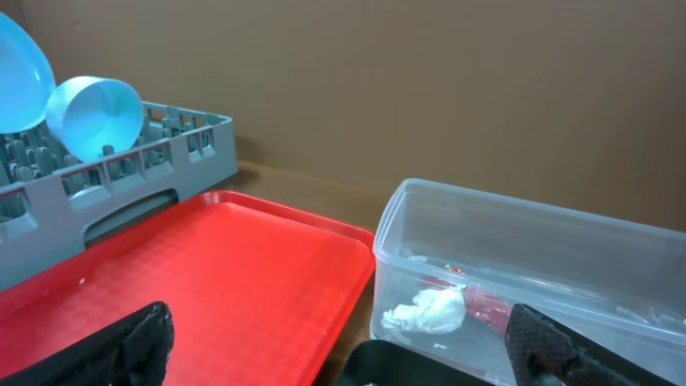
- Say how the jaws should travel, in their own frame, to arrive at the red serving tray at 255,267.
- Shift 10 cm to the left, 17 cm down and 26 cm forward.
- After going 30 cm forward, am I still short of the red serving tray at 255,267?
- nope
